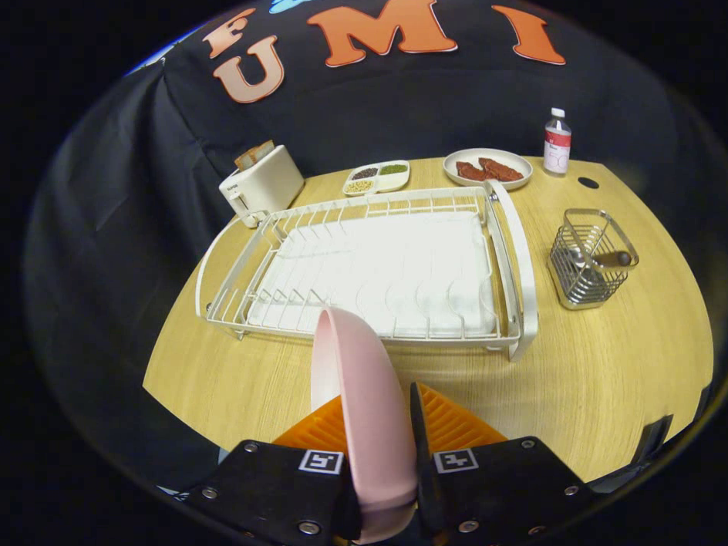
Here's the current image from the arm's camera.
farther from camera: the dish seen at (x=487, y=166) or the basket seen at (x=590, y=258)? The more distant is the dish.
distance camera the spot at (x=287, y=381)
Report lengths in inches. Maybe 10.7 in.
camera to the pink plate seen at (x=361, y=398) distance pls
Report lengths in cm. It's about 8.7 cm away.
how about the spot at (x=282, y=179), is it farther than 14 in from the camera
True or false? True.
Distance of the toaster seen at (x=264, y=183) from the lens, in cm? It's about 46.8 cm away.
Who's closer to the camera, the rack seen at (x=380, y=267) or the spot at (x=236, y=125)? The nearer one is the rack seen at (x=380, y=267).
